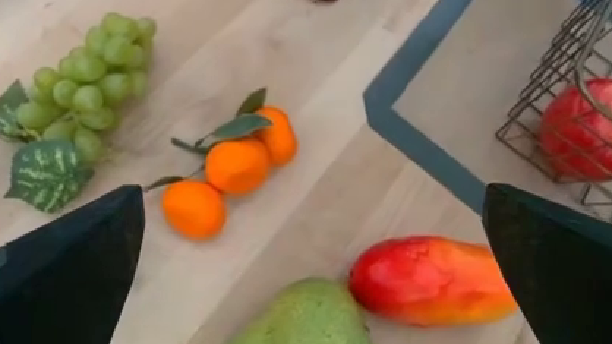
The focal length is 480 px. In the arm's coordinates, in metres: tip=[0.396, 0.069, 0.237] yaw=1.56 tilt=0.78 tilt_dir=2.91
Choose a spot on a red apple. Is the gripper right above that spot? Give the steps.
Red apple: pixel (592, 150)
Where the gripper would land: (210, 288)
Offset right in the image: about 0.270 m
Offset up in the image: about 0.096 m
Image right, in the arm's axes = (cos(yaw), sin(yaw)) = (cos(1.56), sin(1.56)) = (0.011, 1.000)
Image up, in the arm's axes = (-sin(yaw), cos(yaw)) = (-1.000, 0.011)
Move = offset right * image right + offset up * image up = 0.270 * (0.011, 1.000) + 0.096 * (-1.000, 0.011) = (-0.093, 0.271) m
Goal = tip + move = (0.396, 0.069) + (-0.093, 0.271) = (0.303, 0.340) m
Length of the move = sqrt((-0.093)^2 + 0.271^2) = 0.287 m
Lined up (within 0.02 m)? 0.287 >= 0.02, so no
